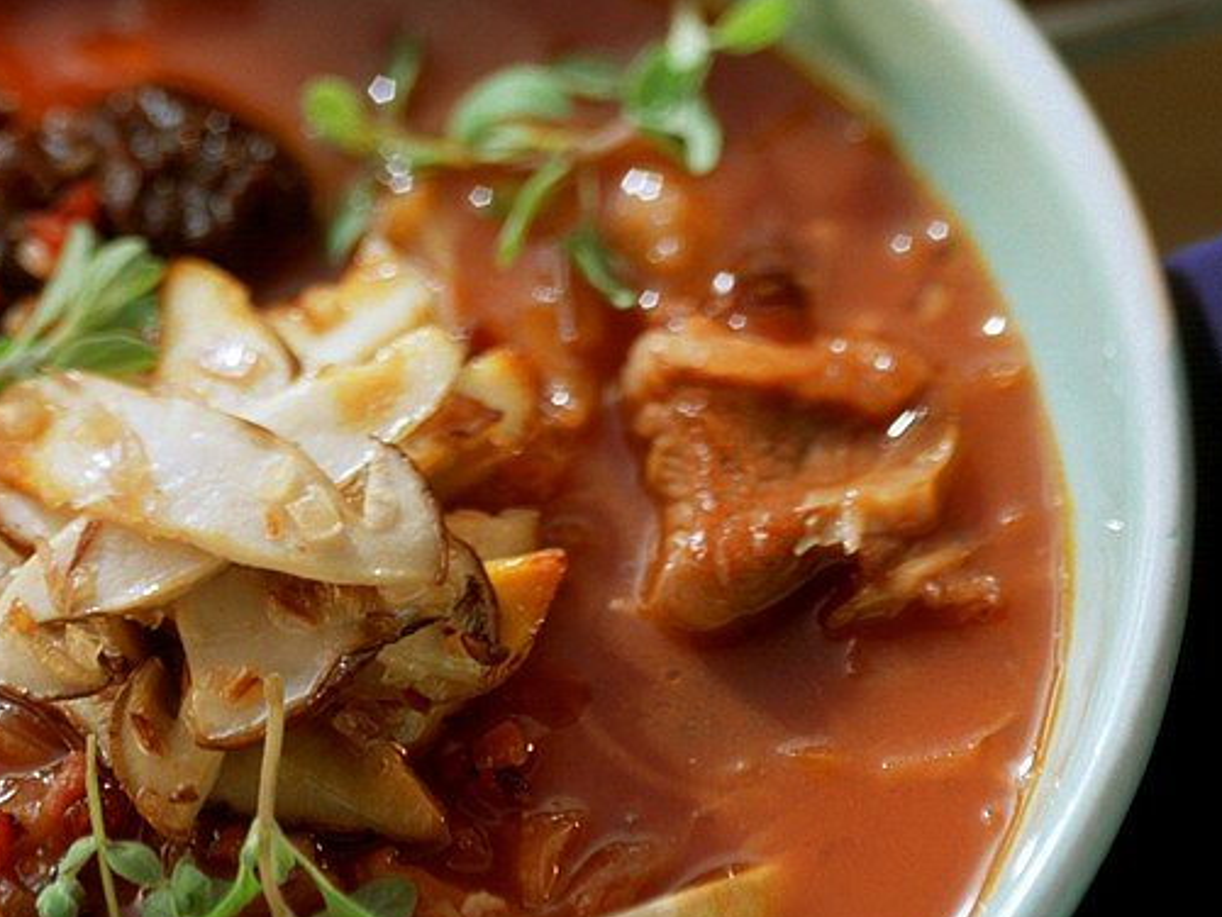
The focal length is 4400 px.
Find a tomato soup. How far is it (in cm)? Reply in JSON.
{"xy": [598, 542], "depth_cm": 35.5}
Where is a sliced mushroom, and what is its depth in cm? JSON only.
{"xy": [206, 479], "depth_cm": 33.3}
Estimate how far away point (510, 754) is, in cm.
34.2
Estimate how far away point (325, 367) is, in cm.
35.1
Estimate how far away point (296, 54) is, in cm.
39.1
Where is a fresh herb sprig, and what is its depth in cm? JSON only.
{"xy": [550, 123], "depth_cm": 37.8}
